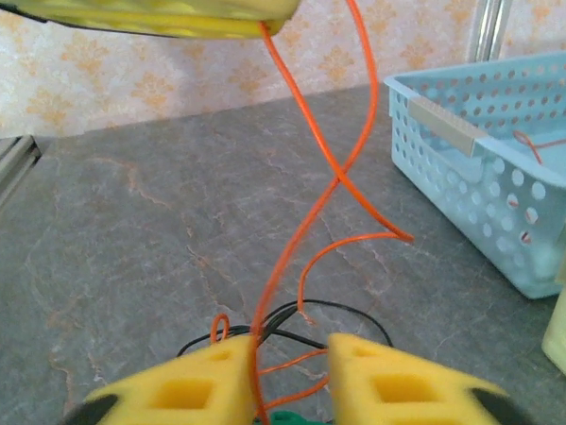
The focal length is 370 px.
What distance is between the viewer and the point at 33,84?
50.5 cm

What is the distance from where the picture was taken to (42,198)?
0.377 m

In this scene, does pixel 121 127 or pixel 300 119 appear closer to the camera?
pixel 300 119

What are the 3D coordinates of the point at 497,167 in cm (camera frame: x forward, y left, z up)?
(20.0, -11.8, 2.5)

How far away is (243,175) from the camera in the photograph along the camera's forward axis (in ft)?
1.231

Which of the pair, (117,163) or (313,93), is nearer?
(117,163)

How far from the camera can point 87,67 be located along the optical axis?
1.668 feet

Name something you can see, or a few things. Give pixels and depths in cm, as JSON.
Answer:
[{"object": "blue basket", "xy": [475, 206], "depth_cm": 23.6}]

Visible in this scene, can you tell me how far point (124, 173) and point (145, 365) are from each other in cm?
25.6

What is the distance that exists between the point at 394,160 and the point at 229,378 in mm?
317

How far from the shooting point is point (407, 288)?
0.760 feet

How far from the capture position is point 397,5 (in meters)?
0.555

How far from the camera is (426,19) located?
0.576m

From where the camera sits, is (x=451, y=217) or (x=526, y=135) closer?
(x=451, y=217)

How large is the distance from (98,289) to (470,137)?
0.261m

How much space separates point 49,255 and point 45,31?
342mm

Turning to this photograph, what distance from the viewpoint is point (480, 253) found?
250mm

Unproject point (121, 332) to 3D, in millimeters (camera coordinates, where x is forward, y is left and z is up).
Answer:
(226, 98, -73)
